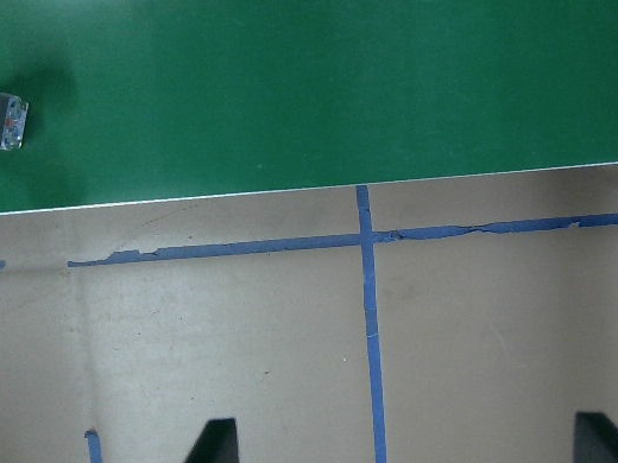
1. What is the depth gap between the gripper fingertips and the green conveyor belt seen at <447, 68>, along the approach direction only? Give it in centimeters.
24.4 centimeters
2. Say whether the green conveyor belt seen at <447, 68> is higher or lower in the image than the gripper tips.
higher
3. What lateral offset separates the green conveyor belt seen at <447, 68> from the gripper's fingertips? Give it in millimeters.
right 48 millimeters
